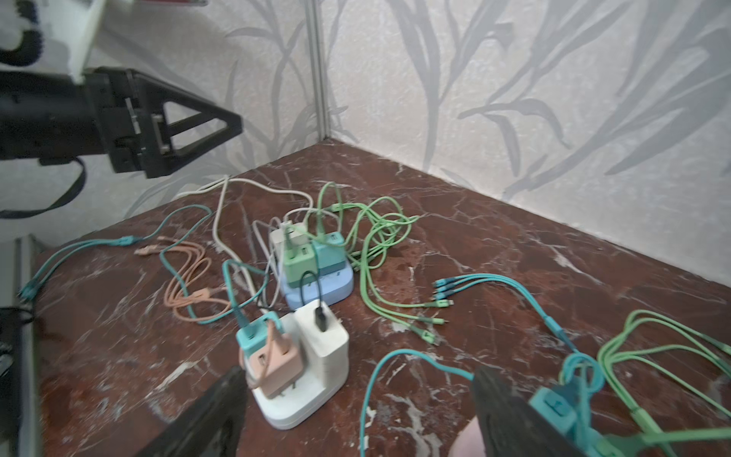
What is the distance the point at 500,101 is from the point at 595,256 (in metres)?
0.31

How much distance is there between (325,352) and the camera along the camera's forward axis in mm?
224

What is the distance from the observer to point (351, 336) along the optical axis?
0.33 metres

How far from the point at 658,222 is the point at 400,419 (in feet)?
1.68

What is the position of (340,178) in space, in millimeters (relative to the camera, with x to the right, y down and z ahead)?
(-39, -117, 639)

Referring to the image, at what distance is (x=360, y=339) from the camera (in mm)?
325

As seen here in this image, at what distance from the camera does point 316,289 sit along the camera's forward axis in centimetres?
34.7

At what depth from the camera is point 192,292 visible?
1.272 ft

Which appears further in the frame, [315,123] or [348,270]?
[315,123]

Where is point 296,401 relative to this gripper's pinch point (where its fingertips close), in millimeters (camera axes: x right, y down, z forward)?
(-56, 103, 152)

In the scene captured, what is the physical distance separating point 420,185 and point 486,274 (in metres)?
0.27

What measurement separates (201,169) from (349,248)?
49.0 cm

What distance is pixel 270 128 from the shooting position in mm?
771

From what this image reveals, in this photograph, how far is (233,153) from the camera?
2.373 feet

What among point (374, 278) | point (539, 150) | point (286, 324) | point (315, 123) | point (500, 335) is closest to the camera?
point (286, 324)

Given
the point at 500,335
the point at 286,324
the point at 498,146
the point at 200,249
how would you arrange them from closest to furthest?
the point at 286,324, the point at 500,335, the point at 200,249, the point at 498,146

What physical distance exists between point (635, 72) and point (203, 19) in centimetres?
79.4

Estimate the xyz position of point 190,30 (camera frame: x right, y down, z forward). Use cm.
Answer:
(-35.8, -40.3, 55.9)

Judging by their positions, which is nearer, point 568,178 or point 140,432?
point 140,432

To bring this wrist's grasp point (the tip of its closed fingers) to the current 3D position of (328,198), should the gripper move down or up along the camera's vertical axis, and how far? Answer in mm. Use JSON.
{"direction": "up", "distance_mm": 113}

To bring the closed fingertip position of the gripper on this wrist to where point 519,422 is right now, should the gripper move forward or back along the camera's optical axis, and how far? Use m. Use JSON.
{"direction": "back", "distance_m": 0.028}

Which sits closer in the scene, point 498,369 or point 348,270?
point 498,369

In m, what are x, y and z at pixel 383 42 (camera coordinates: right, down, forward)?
(0.067, -0.422, 0.622)

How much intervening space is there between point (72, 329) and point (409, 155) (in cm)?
71.1

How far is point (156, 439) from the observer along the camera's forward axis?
0.208 ft

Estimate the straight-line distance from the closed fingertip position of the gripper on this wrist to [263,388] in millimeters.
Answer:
180

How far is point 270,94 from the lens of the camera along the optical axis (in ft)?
2.40
